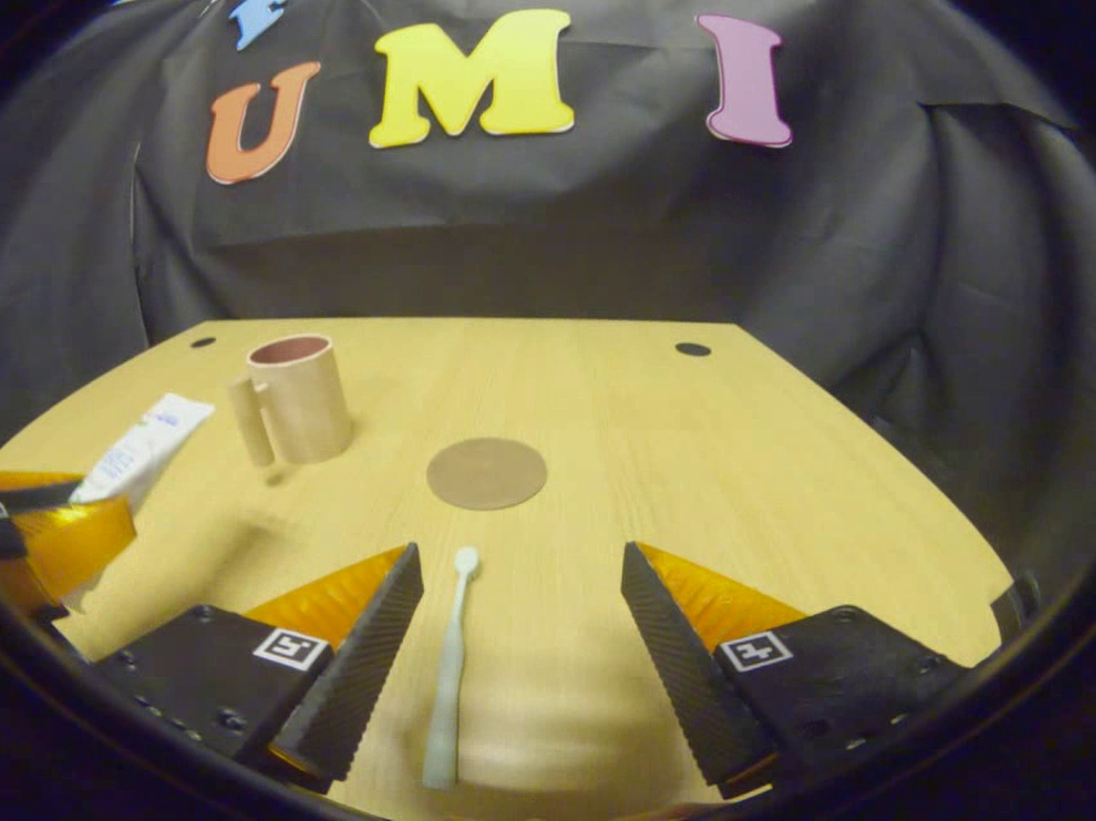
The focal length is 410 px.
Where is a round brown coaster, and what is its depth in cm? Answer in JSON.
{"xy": [487, 472], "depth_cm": 29.7}
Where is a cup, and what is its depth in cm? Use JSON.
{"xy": [296, 399], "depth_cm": 27.4}
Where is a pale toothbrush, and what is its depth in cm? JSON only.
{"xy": [448, 660], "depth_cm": 14.4}
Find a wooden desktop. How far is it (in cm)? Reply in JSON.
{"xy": [759, 461], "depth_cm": 29.6}
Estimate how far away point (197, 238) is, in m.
0.655
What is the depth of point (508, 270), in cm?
65.8
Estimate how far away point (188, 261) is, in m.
0.674
